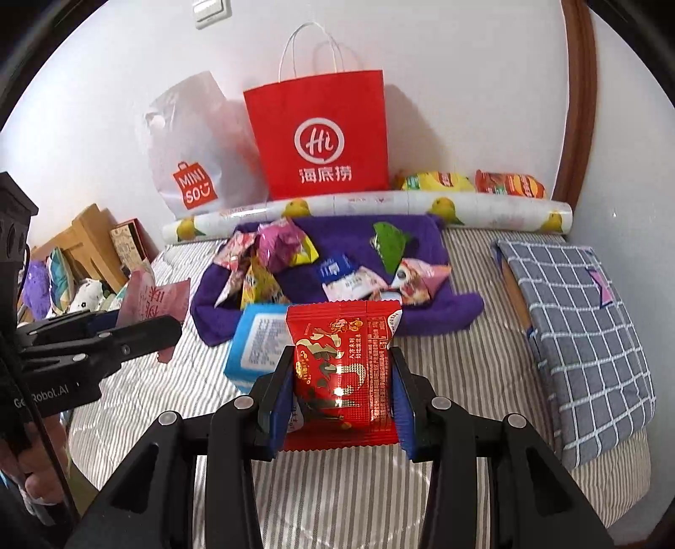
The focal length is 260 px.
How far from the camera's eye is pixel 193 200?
0.444m

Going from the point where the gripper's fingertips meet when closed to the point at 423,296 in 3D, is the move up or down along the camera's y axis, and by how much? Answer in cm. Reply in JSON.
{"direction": "up", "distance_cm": 2.6}

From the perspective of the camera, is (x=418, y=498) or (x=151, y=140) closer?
(x=418, y=498)

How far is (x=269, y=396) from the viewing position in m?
0.080

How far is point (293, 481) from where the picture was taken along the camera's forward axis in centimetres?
19.2

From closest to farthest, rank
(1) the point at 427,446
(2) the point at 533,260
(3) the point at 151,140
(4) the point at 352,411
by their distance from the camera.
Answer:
(1) the point at 427,446 < (4) the point at 352,411 < (2) the point at 533,260 < (3) the point at 151,140

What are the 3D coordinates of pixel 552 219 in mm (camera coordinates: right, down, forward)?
(401, -129, 364)

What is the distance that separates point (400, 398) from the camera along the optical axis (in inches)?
3.37

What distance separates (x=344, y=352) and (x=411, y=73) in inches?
20.94

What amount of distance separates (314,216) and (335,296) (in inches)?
6.68

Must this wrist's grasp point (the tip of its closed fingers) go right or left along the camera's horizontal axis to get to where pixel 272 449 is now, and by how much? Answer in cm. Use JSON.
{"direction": "left", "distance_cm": 2.2}

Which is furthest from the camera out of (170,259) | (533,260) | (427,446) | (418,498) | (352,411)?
(170,259)

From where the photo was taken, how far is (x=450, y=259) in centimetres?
38.1

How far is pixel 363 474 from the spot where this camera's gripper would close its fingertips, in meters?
0.151

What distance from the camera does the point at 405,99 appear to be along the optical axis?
0.410m

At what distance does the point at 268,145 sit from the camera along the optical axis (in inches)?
15.46

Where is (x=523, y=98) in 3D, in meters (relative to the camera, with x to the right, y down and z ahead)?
(0.391, -0.408, 0.345)

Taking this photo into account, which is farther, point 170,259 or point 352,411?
point 170,259

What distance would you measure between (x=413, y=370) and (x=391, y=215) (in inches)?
10.06

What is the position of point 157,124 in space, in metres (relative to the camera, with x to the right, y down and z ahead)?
(-0.329, -0.288, 0.305)

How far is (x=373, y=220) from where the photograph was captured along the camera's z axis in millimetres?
417

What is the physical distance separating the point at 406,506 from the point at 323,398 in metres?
0.181

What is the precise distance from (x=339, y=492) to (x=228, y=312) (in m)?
0.239

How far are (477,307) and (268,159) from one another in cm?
40.9

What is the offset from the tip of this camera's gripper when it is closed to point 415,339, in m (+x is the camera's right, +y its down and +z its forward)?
(0.084, 0.025, 0.162)

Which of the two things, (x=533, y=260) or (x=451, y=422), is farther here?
(x=533, y=260)

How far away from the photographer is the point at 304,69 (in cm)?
37.5
